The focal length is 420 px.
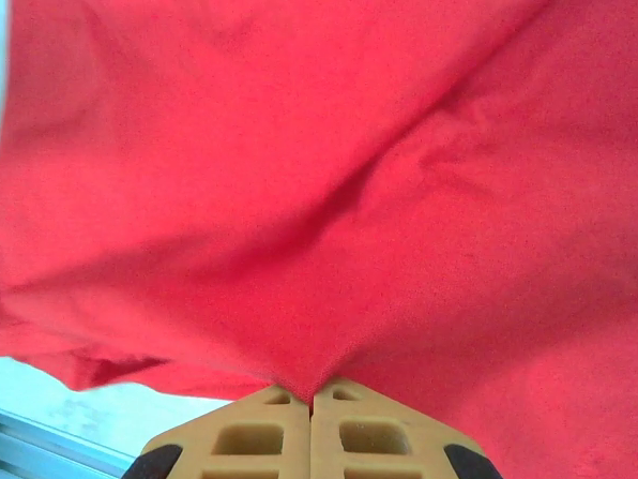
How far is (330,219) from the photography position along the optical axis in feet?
0.694

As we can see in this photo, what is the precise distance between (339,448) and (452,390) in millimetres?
145

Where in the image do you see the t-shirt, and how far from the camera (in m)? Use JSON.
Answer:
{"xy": [325, 204], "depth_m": 0.209}

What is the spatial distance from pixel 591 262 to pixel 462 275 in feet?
0.165

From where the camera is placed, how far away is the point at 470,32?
7.01 inches

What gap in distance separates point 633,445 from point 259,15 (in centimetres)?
25.5

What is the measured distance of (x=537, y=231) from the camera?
17.5 cm

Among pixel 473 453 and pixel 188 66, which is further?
pixel 188 66

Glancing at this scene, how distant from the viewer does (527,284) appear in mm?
177

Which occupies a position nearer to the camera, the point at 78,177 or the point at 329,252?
the point at 329,252

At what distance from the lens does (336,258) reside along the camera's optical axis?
0.210 m

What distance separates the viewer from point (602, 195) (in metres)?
0.169

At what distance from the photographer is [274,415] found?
7.3 centimetres

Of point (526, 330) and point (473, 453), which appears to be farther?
point (526, 330)

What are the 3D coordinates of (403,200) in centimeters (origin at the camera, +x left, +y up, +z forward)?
(-3.9, 1.8, 19.7)

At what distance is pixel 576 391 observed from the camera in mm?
176

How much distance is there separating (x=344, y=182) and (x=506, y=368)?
0.111m

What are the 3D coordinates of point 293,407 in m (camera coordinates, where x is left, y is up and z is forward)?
(0.005, -0.031, 0.076)
